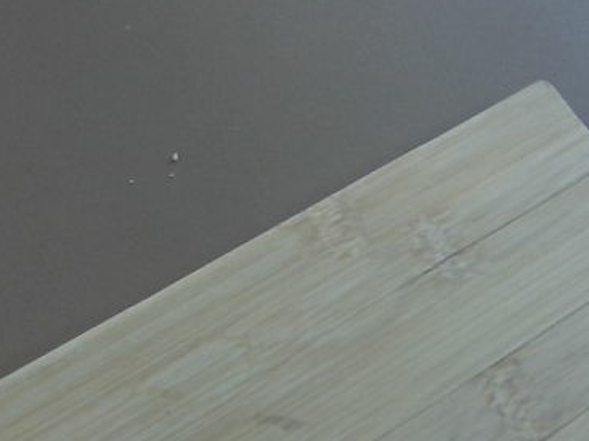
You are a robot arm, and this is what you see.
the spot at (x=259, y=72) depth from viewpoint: 25 centimetres
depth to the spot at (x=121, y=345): 20 centimetres
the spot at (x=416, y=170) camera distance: 22 centimetres
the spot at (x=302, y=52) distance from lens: 25 centimetres
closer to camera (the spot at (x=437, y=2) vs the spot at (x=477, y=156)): the spot at (x=477, y=156)
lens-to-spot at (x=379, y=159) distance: 24 centimetres
